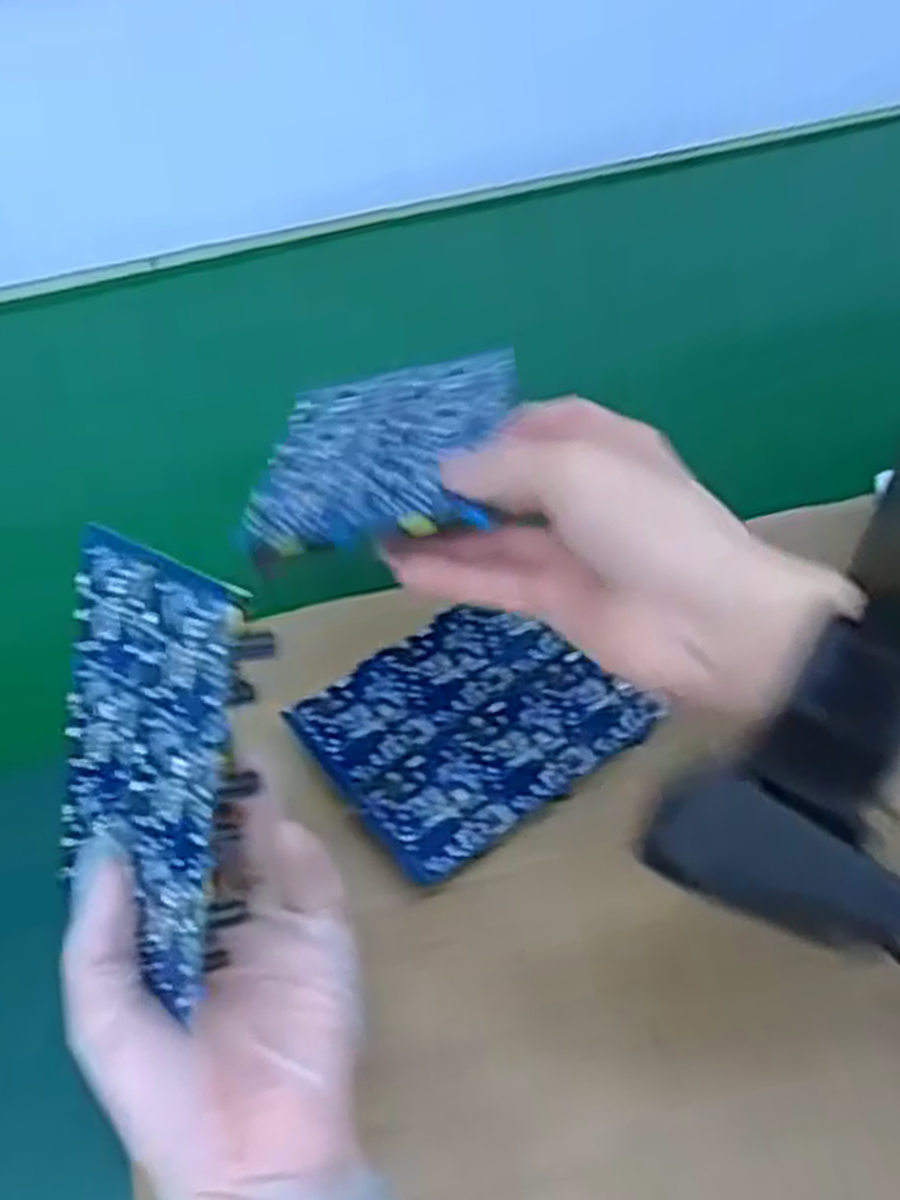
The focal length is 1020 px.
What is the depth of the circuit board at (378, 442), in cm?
39.9
